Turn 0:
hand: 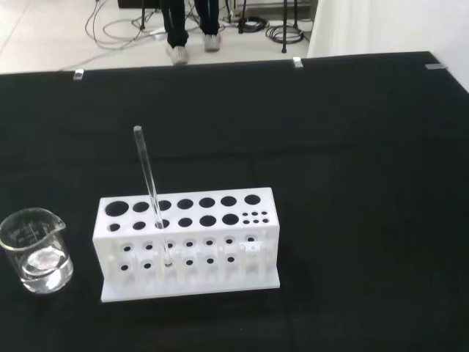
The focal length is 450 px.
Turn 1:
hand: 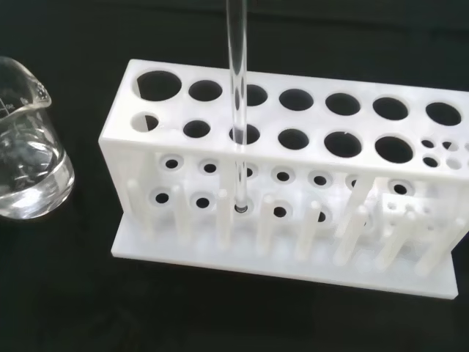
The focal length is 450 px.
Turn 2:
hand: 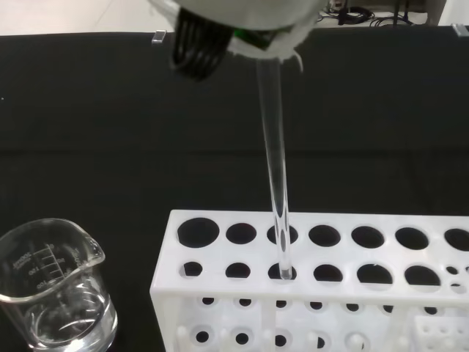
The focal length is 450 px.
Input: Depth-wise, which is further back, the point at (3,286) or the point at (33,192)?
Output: The point at (33,192) is the farther one.
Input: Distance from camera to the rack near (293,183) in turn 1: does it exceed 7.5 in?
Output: Yes.
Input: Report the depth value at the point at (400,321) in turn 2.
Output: It's about 10.8 in away.
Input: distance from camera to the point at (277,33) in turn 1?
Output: It's 17.9 in away.
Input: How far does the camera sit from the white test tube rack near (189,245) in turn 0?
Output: The depth is 22.0 in.
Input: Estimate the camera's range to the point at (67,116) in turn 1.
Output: I'd say 15.1 in.
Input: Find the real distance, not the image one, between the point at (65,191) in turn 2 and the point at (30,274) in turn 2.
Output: My estimate is 6.6 in.
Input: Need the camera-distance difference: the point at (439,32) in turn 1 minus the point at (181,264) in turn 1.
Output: About 6.0 in further away.
